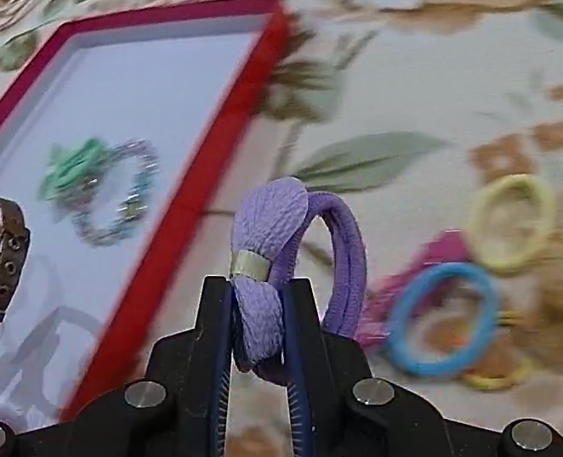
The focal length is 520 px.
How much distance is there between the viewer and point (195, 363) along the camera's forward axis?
0.087 meters

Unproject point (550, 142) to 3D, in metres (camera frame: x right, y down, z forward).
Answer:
(0.113, -0.032, 0.196)

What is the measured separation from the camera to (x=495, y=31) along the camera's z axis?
0.237 m

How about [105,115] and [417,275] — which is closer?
[417,275]

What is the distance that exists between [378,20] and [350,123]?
7.5 centimetres

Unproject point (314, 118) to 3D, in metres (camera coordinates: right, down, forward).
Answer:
(0.017, -0.056, 0.264)

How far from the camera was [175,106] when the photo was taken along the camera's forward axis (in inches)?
12.38

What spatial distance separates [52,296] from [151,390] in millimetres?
214

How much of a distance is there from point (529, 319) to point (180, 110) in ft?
0.766

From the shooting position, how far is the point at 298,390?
0.283 ft

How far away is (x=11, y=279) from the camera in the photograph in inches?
8.12

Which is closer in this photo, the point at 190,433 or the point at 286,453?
the point at 190,433

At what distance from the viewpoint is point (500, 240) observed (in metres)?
0.186

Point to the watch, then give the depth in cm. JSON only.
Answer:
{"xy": [6, 258], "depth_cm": 20.2}

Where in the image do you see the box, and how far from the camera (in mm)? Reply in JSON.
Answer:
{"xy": [241, 101], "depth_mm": 275}

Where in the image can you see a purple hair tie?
(266, 254)

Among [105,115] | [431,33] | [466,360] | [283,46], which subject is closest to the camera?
[466,360]

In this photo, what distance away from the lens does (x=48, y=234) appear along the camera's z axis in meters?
0.293

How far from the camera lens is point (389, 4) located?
0.281 meters

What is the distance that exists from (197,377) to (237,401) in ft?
0.366
